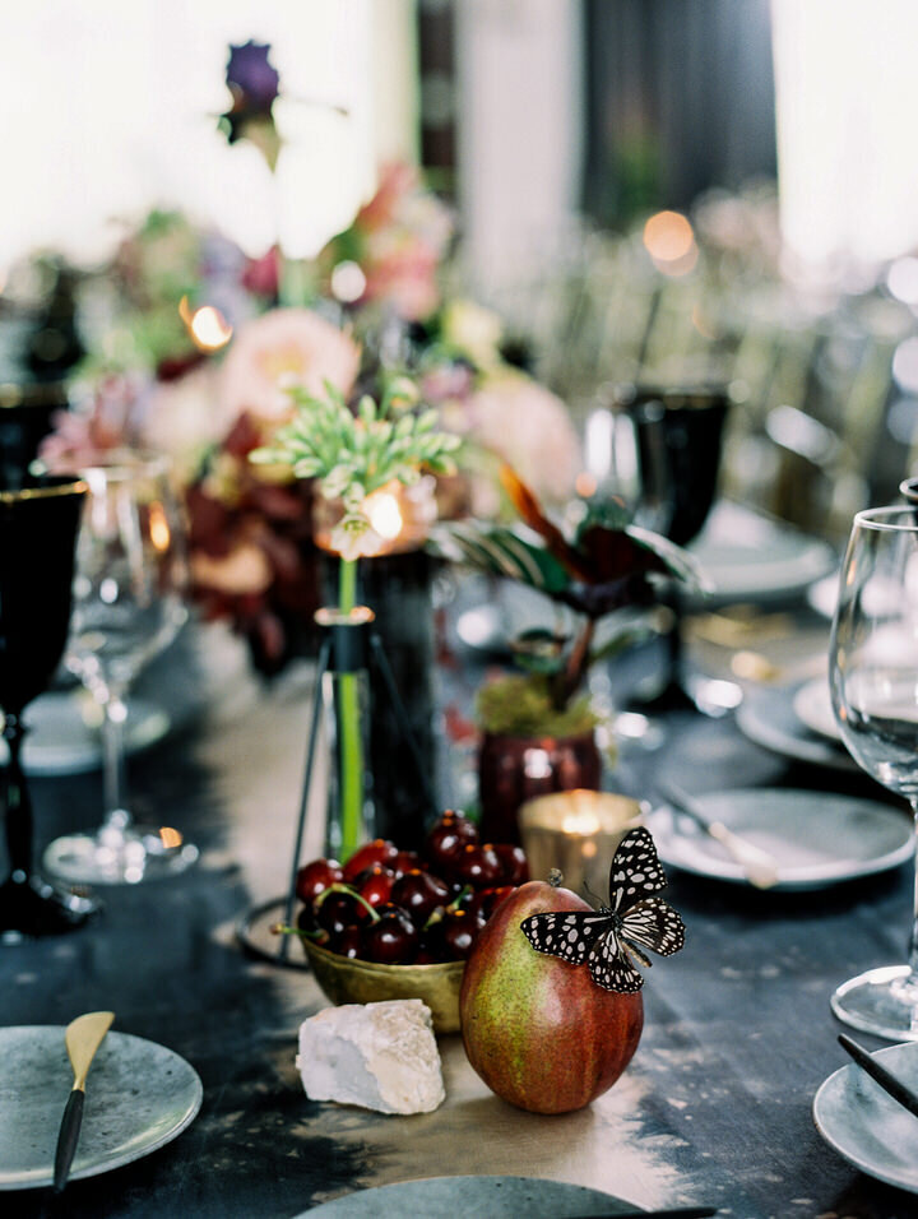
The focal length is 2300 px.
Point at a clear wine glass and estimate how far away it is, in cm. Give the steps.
Position in the image: (120, 652)
Opposite edges: (116, 881), (131, 453)
Apparent size = sqrt((131 - 116)**2 + (881 - 453)**2) = 428 px
Real size ~ 23.0 cm
Depth = focal length * real size / apparent size = 2300 * 23.0 / 428 = 123.6 cm
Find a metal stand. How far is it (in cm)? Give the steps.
Position in the image: (333, 657)
Opposite edges: (269, 960), (371, 611)
Apparent size = sqrt((371 - 269)**2 + (960 - 611)**2) = 364 px
Real size ~ 17.6 cm
Depth = focal length * real size / apparent size = 2300 * 17.6 / 364 = 111.2 cm
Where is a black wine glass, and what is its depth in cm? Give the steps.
Position in the image: (675, 492)
Opposite edges: (672, 709), (677, 390)
Apparent size = sqrt((677 - 672)**2 + (709 - 390)**2) = 319 px
Real size ~ 19.0 cm
Depth = focal length * real size / apparent size = 2300 * 19.0 / 319 = 137.0 cm
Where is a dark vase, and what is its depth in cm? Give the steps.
Position in the image: (415, 694)
Opposite edges: (402, 554), (407, 847)
Apparent size = sqrt((407 - 402)**2 + (847 - 554)**2) = 293 px
Real size ~ 15.3 cm
Depth = focal length * real size / apparent size = 2300 * 15.3 / 293 = 120.1 cm
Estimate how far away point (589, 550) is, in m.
1.13
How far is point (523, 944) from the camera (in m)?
0.93
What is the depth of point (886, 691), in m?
0.98
